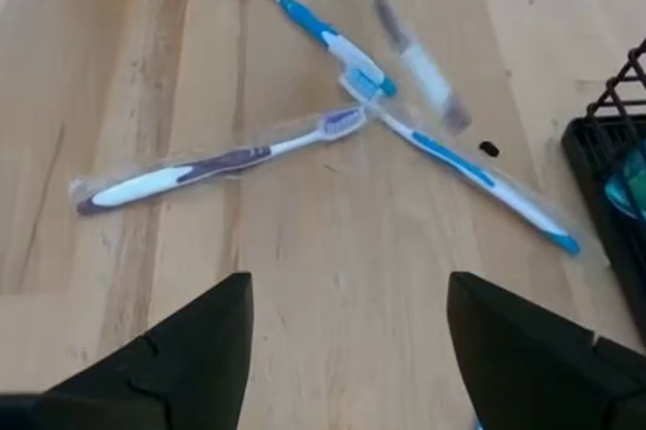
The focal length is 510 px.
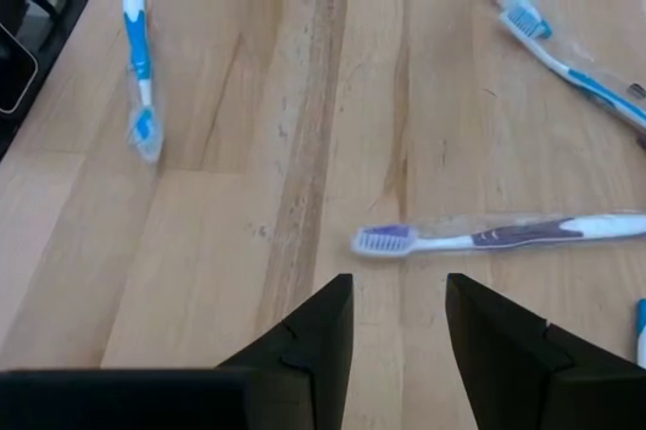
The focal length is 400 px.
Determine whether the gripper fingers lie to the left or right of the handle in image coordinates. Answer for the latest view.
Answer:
left
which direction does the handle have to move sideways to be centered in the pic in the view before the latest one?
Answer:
right
